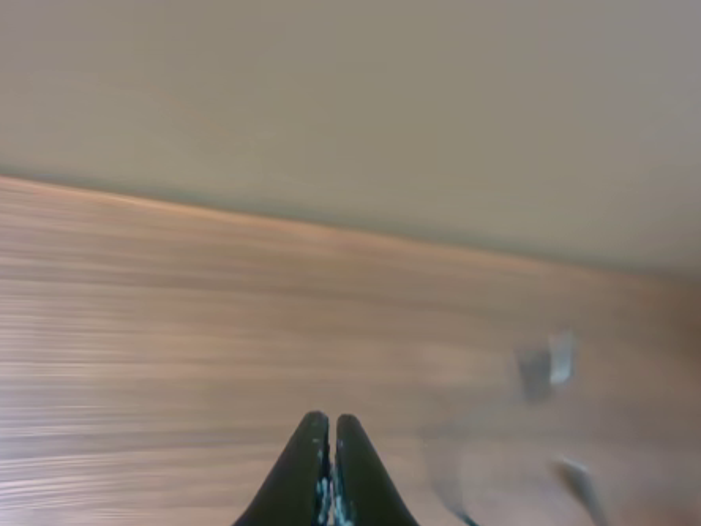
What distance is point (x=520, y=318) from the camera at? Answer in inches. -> 22.6 in
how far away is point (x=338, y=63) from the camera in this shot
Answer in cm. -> 42.5 cm
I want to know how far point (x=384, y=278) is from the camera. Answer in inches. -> 21.2 in
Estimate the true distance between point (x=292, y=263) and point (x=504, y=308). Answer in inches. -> 9.6 in
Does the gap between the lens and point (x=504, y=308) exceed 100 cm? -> no
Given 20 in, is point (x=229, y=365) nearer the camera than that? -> yes
